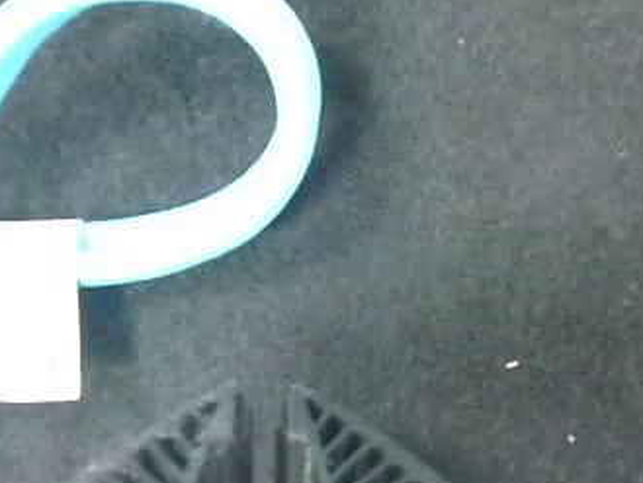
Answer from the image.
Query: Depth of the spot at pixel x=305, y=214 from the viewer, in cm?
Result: 14.0 centimetres
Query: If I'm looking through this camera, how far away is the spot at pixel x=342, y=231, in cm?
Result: 13.9 centimetres
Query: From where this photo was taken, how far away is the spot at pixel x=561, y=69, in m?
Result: 0.138 metres
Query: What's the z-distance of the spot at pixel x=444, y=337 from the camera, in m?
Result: 0.135 metres
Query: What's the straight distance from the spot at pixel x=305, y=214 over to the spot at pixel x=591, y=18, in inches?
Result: 2.1 inches
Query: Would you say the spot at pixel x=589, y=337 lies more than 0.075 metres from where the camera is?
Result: Yes
